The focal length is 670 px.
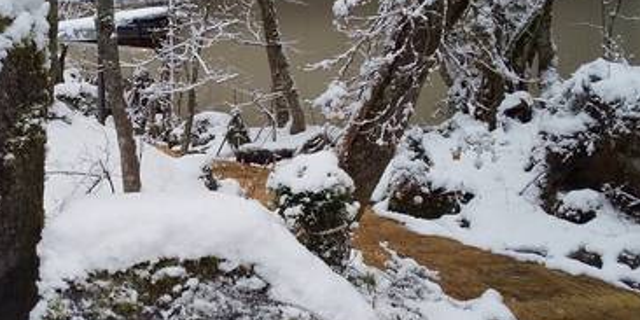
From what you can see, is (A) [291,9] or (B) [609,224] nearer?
(B) [609,224]

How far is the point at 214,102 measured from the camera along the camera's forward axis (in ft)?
50.6

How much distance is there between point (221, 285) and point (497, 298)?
2823mm

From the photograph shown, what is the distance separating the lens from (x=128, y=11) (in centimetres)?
1571

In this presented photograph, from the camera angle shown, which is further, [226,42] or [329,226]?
[226,42]

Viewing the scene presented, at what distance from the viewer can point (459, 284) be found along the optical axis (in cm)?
631

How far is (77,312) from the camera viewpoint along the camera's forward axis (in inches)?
128

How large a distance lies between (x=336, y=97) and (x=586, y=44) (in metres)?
7.60

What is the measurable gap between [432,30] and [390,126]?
0.81m

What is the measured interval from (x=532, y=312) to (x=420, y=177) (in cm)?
353

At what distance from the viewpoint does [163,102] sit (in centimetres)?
1033

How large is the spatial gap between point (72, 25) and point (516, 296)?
10201 mm

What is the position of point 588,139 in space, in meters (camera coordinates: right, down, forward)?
(2.98, -0.22, 8.10)

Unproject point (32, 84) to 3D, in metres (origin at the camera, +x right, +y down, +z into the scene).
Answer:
(-1.51, -0.40, 3.40)

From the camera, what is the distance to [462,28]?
7.49 metres

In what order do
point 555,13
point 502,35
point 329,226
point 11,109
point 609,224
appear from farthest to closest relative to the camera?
point 555,13
point 502,35
point 609,224
point 329,226
point 11,109

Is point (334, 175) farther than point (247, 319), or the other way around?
point (334, 175)

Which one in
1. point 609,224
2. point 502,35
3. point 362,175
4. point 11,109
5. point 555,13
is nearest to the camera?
point 11,109

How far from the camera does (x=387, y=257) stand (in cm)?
658

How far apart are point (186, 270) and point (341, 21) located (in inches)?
378

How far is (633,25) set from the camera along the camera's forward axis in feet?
43.1

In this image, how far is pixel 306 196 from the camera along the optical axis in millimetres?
4499

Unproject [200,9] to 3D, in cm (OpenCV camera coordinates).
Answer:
(-214, -266, 1191)
